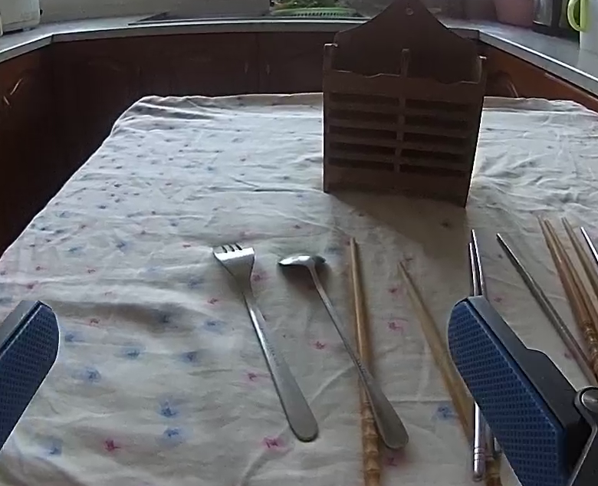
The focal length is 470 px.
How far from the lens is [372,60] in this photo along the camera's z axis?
1.434 feet

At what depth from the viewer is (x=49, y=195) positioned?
4.858 ft

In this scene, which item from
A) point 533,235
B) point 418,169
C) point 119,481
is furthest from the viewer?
point 418,169

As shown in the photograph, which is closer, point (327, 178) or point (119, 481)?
point (119, 481)

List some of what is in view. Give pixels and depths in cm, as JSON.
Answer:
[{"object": "fork", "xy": [266, 341], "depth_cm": 28.0}, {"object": "spoon", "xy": [339, 337], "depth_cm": 28.5}, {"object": "wooden slatted utensil holder", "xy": [402, 116], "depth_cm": 40.4}, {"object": "cloth-covered table", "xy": [151, 230], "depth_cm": 38.3}]

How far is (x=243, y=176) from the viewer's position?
1.566ft

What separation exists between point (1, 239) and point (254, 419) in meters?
1.277

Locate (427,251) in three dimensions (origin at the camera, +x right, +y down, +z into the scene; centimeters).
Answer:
(10.1, 0.8, 36.6)

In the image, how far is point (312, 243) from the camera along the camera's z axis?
14.69 inches

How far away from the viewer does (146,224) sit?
39.1cm

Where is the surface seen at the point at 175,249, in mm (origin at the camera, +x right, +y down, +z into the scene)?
(-95, 6, 361)

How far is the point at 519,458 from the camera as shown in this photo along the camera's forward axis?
7.9 centimetres

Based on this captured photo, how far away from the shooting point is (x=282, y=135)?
0.581 meters

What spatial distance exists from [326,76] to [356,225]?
0.133 meters

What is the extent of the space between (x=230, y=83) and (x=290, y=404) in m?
1.341

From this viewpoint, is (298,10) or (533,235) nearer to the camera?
(533,235)

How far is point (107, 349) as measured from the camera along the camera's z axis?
10.43 inches

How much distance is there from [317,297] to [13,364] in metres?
0.245
